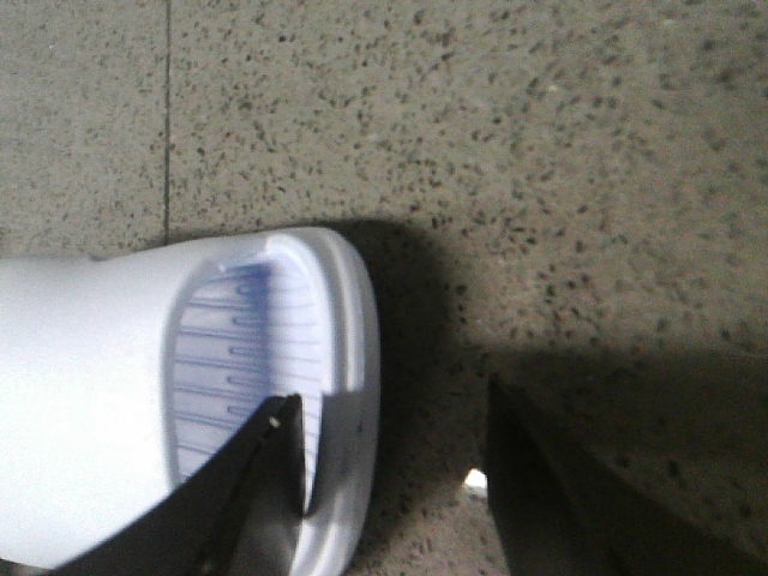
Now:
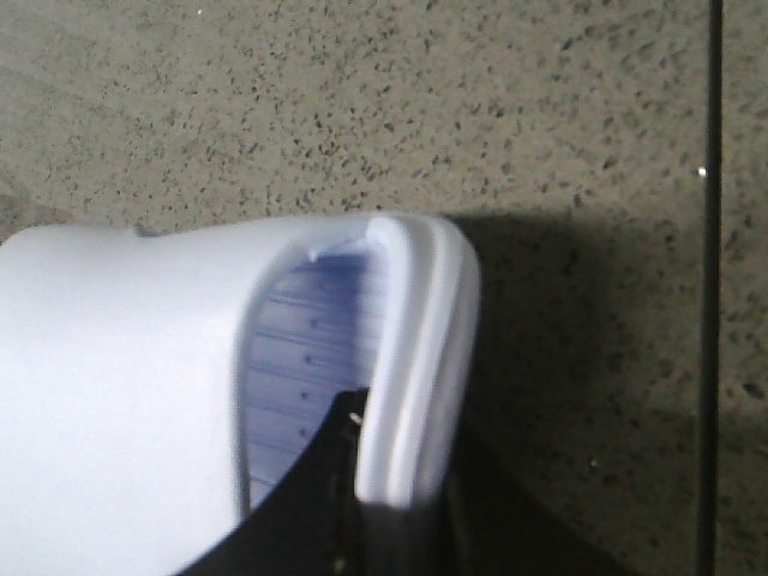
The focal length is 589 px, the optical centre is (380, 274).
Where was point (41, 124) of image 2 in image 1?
out of view
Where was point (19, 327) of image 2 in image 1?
out of view
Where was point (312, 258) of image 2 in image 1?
moved
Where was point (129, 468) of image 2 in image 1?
out of view
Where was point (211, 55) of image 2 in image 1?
out of view
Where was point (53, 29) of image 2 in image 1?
out of view
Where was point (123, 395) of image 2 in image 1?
out of view
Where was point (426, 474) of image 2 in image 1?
moved
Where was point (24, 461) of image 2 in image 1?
out of view
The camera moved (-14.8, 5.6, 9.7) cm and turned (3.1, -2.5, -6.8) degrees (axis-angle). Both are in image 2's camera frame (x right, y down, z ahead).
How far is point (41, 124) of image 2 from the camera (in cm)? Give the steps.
In image 1: out of view, so can't triangulate
Depth ≈ 34.2 cm
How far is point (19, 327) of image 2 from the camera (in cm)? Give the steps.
In image 1: out of view, so can't triangulate
Depth ≈ 15.4 cm
